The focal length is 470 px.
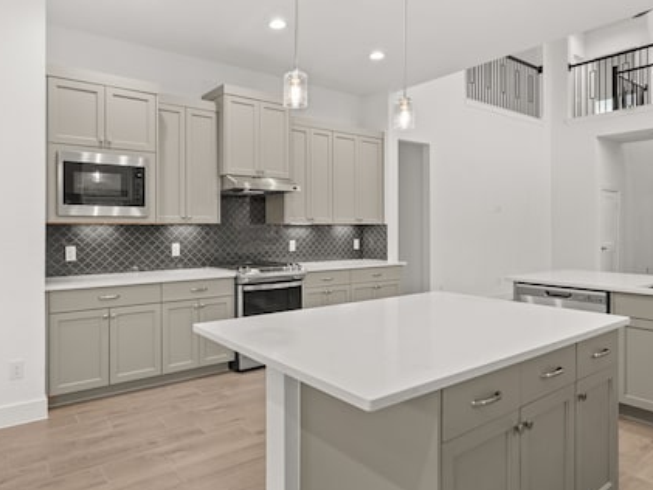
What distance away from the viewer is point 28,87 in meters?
2.84

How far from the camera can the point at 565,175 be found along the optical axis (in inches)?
336

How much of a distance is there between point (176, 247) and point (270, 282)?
0.97 metres

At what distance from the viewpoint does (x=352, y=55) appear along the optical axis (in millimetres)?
4594

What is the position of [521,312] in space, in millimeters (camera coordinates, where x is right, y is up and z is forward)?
(914, -317, 2396)

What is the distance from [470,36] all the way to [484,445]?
3.68 metres

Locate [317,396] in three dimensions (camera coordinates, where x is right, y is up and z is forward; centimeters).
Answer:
(-4, -55, 173)

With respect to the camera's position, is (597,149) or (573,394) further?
(597,149)

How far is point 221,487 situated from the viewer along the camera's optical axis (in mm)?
2326

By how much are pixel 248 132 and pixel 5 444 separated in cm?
308

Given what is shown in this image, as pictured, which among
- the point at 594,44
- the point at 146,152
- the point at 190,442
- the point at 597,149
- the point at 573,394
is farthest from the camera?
the point at 594,44

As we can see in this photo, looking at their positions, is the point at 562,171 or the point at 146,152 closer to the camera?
the point at 146,152

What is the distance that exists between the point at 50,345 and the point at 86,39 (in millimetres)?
2576

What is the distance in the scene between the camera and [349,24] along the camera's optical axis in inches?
153

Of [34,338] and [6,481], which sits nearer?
[6,481]

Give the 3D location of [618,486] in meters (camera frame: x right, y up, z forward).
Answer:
(1.32, -1.11, 2.41)

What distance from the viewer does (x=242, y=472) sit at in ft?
8.16

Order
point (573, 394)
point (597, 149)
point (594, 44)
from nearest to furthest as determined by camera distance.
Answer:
1. point (573, 394)
2. point (597, 149)
3. point (594, 44)

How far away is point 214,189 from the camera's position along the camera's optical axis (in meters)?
4.21

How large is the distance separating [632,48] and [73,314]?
379 inches

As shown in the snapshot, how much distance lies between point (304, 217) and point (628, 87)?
696 centimetres

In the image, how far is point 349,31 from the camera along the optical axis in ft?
13.2

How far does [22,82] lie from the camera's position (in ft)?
9.21
